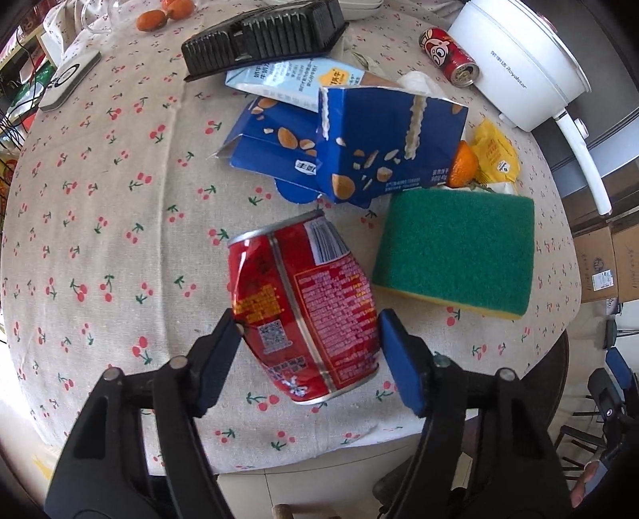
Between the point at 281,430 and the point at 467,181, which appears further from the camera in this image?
the point at 467,181

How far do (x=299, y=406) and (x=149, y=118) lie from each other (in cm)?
23.2

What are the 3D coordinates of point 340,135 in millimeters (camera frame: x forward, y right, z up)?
(94, 13, 48)

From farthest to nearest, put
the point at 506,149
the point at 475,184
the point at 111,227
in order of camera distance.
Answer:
the point at 506,149
the point at 475,184
the point at 111,227

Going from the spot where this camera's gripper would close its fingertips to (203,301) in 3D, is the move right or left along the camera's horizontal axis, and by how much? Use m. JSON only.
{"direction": "left", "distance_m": 0.059}

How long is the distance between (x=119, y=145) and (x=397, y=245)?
0.686ft

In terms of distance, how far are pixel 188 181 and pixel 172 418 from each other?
0.136 metres

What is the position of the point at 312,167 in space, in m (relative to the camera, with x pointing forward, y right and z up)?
(0.136, 0.002, 0.048)

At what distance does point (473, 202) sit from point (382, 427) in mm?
139

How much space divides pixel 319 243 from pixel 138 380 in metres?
0.093

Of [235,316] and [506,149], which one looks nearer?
[235,316]

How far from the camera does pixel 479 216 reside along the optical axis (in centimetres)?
10.0

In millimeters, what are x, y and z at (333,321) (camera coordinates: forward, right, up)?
(101, 10, -30)

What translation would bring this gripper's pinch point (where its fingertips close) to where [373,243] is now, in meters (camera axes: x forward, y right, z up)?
(0.024, 0.041, 0.040)

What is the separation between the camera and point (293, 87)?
12.7 cm

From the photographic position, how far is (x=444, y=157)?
12.5cm

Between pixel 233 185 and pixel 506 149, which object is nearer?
pixel 233 185

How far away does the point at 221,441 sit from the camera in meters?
0.105

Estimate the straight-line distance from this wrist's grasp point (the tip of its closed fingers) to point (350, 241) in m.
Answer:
0.053

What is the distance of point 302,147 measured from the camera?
138 millimetres

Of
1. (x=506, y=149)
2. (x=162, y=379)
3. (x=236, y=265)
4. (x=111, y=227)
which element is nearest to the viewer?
(x=162, y=379)

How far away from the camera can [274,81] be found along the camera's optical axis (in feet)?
0.419

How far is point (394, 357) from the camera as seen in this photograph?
89 millimetres

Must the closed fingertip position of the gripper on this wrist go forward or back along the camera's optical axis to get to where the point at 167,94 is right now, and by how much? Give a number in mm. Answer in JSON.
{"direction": "forward", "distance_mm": 20}

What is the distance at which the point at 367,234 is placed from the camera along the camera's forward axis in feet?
0.509

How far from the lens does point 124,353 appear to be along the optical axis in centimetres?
10.8

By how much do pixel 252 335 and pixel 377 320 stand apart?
5.7cm
